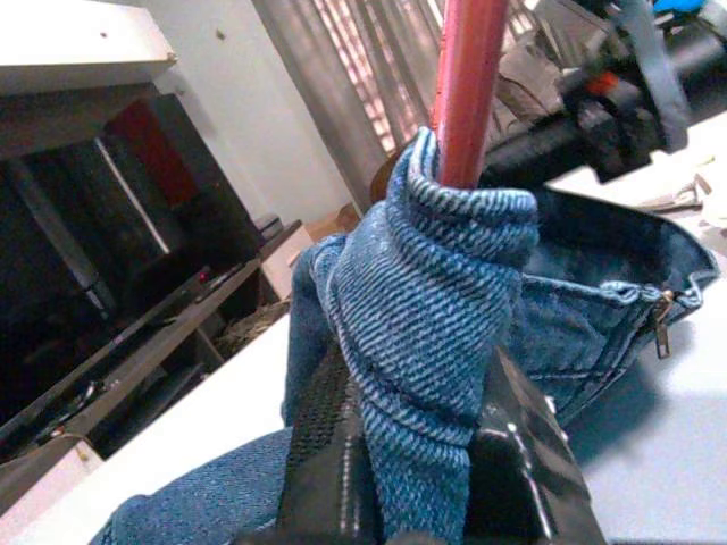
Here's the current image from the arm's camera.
<question>Looking at this photo, would you say pixel (366, 286) is nearer to the camera than pixel (692, 418)? Write 1 for yes and 0 for no.</question>
<answer>1</answer>
<question>Depth to pixel (539, 298), please. Report lengths in inches.</question>
<answer>8.5 inches</answer>
<question>the depth at pixel (585, 256)? Report lengths in inches.</question>
<answer>11.7 inches</answer>
<question>Please tell me the depth of pixel (571, 302) as seen from the camera. Report lengths in inches.</question>
<answer>8.7 inches</answer>
